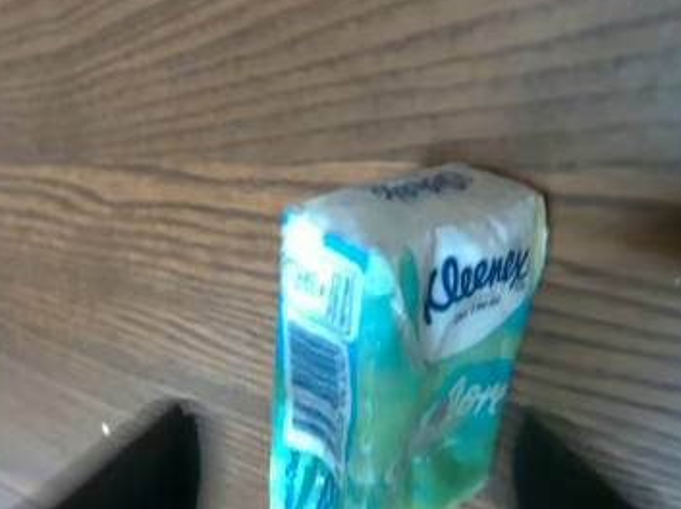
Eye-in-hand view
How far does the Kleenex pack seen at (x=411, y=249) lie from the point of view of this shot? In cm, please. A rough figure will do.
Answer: 9 cm
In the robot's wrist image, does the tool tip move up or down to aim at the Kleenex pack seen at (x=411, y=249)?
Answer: Up
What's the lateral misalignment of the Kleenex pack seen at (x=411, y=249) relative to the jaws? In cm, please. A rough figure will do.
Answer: Right by 1 cm
